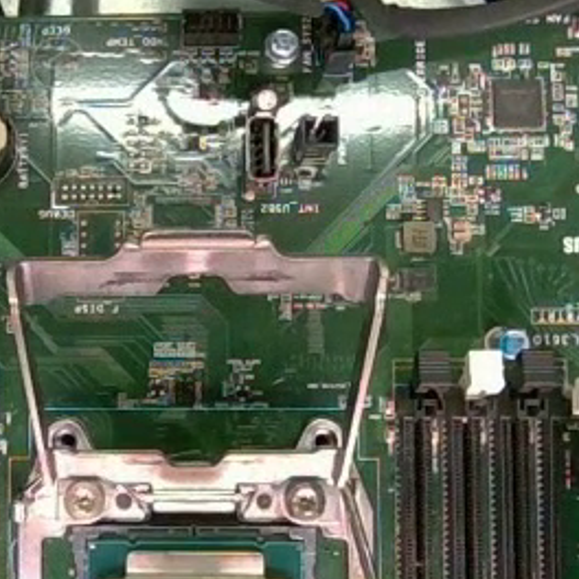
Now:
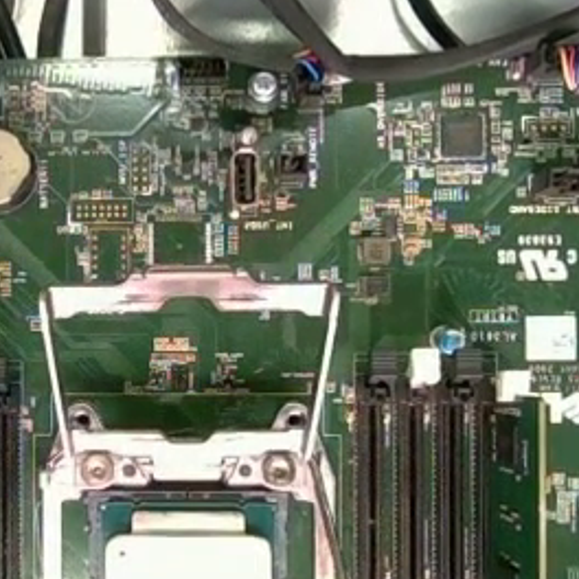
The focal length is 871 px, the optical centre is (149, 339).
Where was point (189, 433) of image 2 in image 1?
[196, 455]
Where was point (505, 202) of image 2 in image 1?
[571, 181]
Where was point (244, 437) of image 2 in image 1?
[263, 460]
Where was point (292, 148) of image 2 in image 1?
[319, 112]
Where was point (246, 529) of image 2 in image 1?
[266, 573]
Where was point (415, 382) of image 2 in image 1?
[472, 392]
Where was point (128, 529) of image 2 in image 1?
[121, 573]
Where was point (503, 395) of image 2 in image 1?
out of view
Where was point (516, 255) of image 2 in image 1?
out of view
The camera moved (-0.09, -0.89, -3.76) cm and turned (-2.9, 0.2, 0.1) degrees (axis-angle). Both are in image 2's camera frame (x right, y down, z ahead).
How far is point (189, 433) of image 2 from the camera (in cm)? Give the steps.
Match in image 1: (196, 455)
Lens distortion: small
Without the rotation = (196, 455) rotated by (2.9, -0.2, -0.1) degrees = (193, 410)
Disparity in y = 410 - 433 = -23 px
Pixels from centre = 410 - 339 = 71 px
Depth = (focal length * move down - pixels from centre * move ahead) / disparity = (871 * (-0.89) - 71 * (-3.76)) / (-23) = (-775.19 - (-266.96)) / (-23) = -508.23 / (-23) = 22.1 cm
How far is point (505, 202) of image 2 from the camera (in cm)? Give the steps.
Match in image 1: (571, 181)
Lens distortion: small
Without the rotation = (571, 181) rotated by (2.9, -0.2, -0.1) degrees = (571, 135)
Disparity in y = 135 - 202 = -67 px
Pixels from centre = 135 - 339 = -204 px
Depth = (focal length * move down - pixels from centre * move ahead) / disparity = (871 * (-0.89) - (-204) * (-3.76)) / (-67) = (-775.19 - 767.04) / (-67) = -1542.23 / (-67) = 23.0 cm
